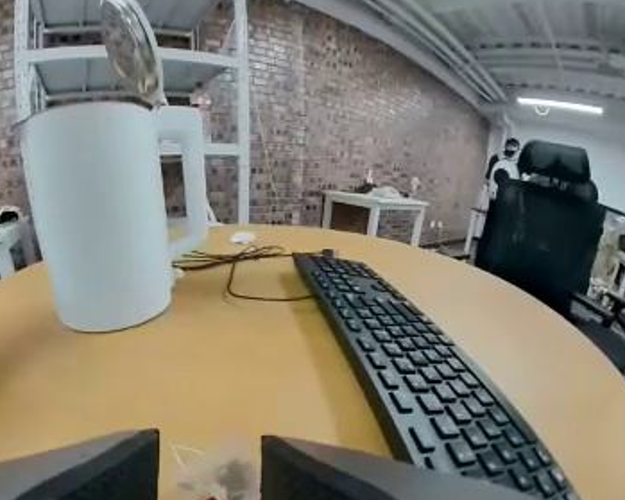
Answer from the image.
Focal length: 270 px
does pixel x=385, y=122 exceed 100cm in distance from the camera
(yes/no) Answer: Yes.
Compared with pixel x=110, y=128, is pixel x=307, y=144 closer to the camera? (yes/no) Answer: No.
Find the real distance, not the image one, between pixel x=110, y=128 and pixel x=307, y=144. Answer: ~222.4cm.
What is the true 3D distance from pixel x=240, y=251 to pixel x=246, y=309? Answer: ~22.0cm.
